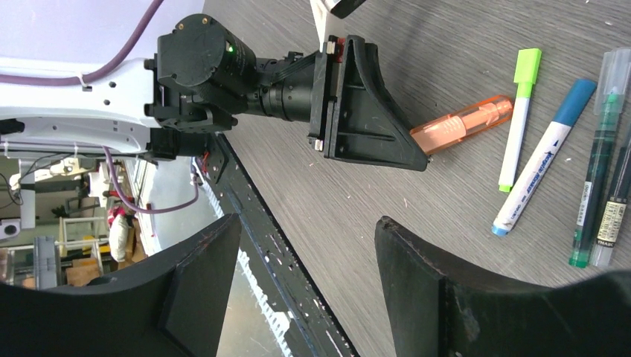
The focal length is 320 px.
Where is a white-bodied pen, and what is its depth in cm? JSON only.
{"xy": [571, 109], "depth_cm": 21.7}
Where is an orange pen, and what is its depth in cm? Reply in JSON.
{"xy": [454, 126], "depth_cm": 25.9}
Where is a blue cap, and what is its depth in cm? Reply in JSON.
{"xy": [581, 91], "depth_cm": 21.3}
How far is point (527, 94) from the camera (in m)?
0.24
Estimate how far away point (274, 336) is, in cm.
49.5
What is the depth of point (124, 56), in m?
0.31
